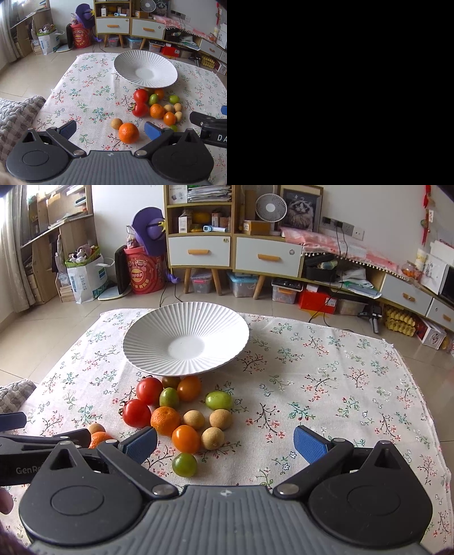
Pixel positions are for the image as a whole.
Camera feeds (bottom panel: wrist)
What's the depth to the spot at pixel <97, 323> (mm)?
About 433 millimeters.
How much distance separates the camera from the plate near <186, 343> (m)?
About 0.359 meters.
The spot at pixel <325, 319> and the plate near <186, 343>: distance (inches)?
About 39.4 inches.
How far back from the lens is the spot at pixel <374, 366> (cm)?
About 33.8 centimeters.
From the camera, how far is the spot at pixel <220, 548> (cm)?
About 3.5 centimeters.
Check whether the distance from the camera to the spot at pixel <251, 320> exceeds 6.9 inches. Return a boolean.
True
